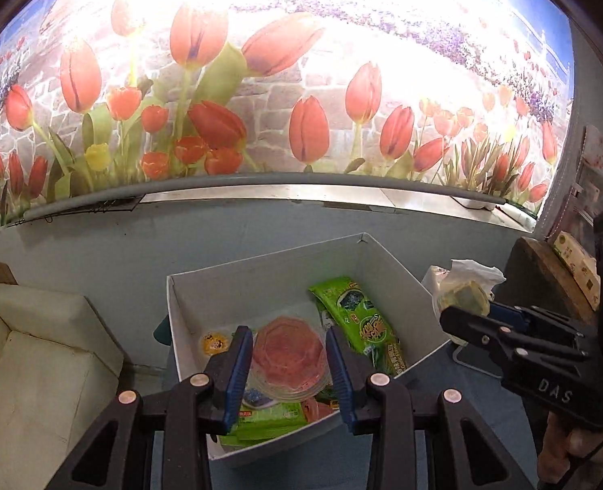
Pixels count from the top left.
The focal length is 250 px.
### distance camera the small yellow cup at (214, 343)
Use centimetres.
Its depth is about 28.7 centimetres.

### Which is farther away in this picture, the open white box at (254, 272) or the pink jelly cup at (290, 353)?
It's the open white box.

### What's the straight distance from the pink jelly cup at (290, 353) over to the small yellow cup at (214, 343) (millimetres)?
They're about 224 millimetres apart.

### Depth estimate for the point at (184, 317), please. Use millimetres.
Depth: 297 millimetres.

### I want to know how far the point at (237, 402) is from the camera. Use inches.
Looks like 2.7 inches.

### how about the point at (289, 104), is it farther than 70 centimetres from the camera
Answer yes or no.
no

